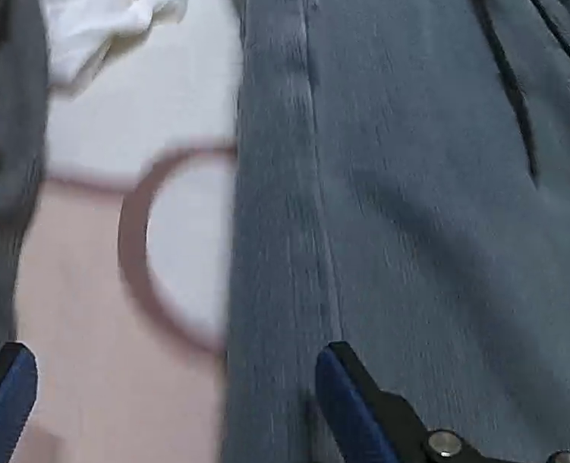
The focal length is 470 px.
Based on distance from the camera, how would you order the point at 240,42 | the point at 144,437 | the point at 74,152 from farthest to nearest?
the point at 240,42 → the point at 74,152 → the point at 144,437

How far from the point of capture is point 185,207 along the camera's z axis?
184 mm

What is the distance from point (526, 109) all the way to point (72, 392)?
242mm

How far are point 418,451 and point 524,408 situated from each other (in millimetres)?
89

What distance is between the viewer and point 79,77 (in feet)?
0.68

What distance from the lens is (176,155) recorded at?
197 millimetres

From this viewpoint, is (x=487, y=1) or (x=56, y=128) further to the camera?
(x=487, y=1)

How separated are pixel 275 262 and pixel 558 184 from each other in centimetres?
14.6

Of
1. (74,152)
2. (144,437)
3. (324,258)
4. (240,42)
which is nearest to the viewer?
(144,437)

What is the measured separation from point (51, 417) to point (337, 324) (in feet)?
0.32

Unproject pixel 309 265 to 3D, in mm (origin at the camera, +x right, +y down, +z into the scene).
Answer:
(8, 11, 155)

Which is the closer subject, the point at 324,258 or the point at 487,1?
the point at 324,258

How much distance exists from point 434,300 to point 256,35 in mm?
142

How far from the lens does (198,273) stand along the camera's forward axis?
17.0 centimetres

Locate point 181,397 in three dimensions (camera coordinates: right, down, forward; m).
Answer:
(-0.032, 0.055, 0.145)

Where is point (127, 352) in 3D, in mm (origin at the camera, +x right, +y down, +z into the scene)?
(-53, 42, 149)

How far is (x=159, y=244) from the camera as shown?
17.4 centimetres

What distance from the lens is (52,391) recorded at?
5.34 inches

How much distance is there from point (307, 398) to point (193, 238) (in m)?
0.08

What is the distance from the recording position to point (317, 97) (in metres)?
0.19

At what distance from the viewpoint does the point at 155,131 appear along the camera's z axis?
20.3cm

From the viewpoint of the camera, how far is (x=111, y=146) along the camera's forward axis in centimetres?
19.4

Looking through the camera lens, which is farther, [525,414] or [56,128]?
[56,128]
